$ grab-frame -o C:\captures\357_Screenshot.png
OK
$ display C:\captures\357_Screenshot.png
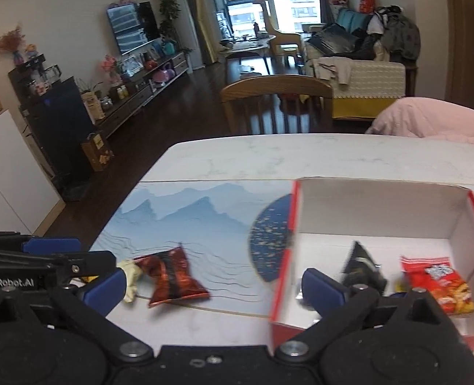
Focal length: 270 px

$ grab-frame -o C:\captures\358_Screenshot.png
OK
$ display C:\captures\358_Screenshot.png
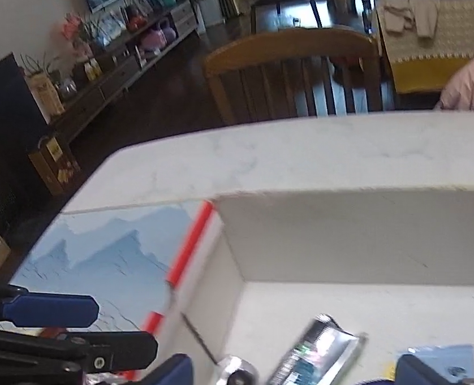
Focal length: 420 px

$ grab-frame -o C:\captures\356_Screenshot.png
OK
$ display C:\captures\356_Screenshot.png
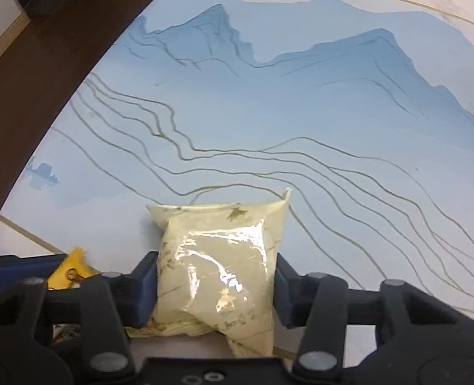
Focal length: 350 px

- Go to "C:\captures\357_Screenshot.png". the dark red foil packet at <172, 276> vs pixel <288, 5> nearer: The dark red foil packet at <172, 276>
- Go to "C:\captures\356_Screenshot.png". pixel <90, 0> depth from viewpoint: 60.5 inches
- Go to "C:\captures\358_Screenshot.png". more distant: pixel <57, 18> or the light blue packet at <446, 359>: Pixel <57, 18>
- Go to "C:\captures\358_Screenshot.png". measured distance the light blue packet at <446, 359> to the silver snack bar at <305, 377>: 4.3 inches
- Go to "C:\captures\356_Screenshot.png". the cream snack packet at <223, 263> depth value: 5.1 inches
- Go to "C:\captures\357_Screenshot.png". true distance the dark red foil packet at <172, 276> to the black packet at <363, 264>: 9.8 inches
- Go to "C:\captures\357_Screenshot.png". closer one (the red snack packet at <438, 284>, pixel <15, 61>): The red snack packet at <438, 284>
